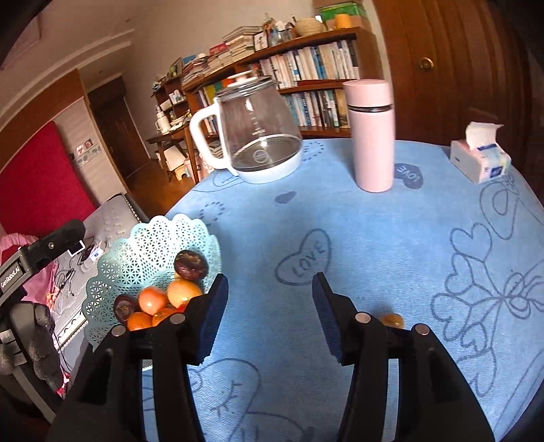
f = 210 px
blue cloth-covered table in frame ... yes
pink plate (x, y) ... not found
